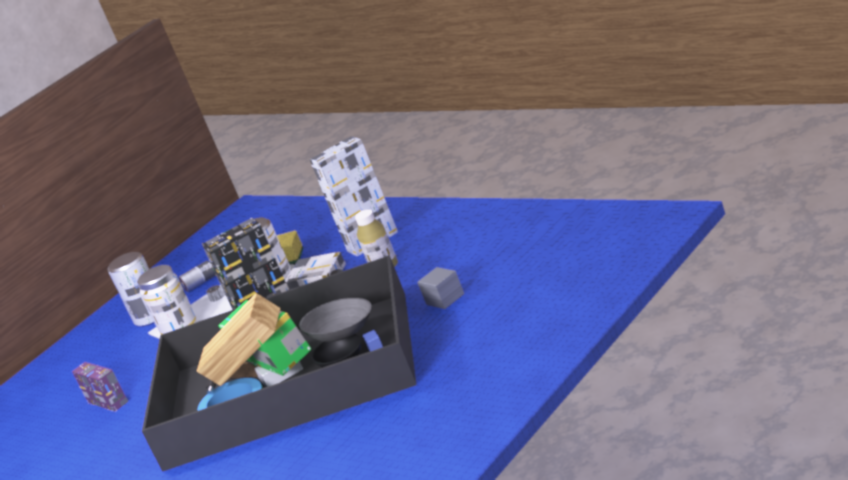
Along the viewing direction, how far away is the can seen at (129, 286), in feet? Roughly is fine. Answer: It's about 9 ft away.
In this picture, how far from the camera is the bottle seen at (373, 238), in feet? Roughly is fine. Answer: I'd say 8 ft.
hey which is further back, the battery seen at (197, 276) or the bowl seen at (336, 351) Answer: The battery, it's more distant.
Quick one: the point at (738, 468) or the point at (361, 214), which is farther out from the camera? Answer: The point at (738, 468) is further.
